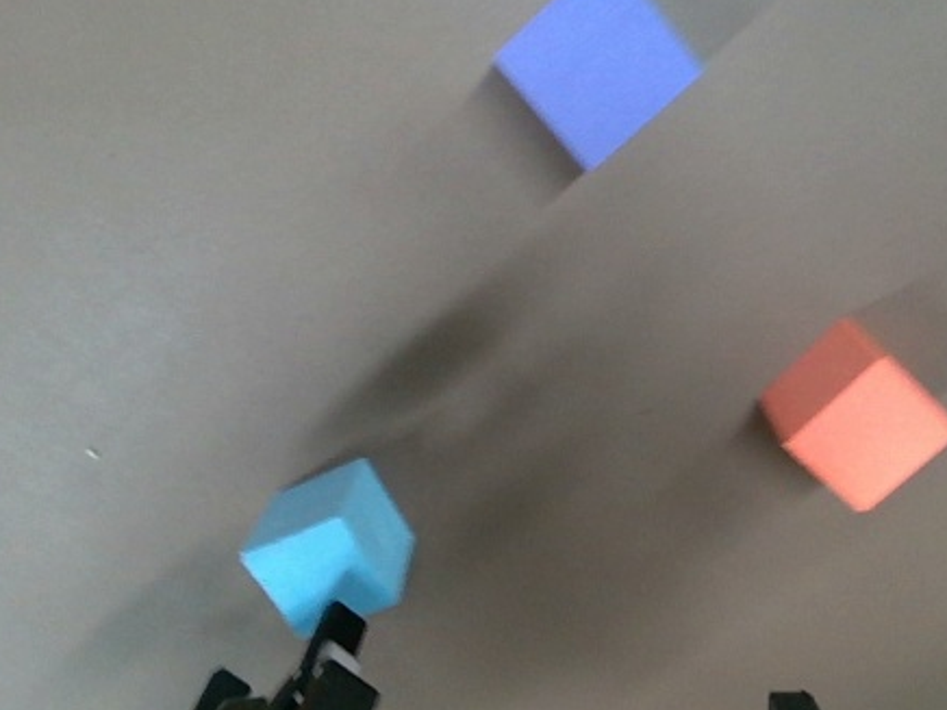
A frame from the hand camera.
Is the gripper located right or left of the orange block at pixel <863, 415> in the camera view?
Left
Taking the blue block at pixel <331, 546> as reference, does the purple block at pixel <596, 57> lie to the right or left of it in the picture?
Right
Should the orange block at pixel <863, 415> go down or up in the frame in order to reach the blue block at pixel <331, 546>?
Down
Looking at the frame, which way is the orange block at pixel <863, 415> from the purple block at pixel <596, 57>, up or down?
Down
